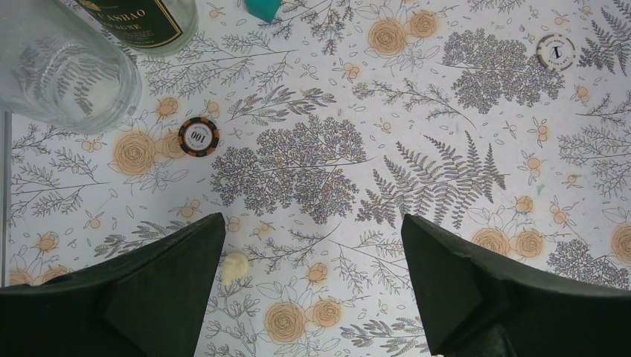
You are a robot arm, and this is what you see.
In the photo, the round token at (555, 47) appears, relative to the poker chip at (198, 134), more to the right.
The way the poker chip must go, vertically in the frame, to land at the round token is up.
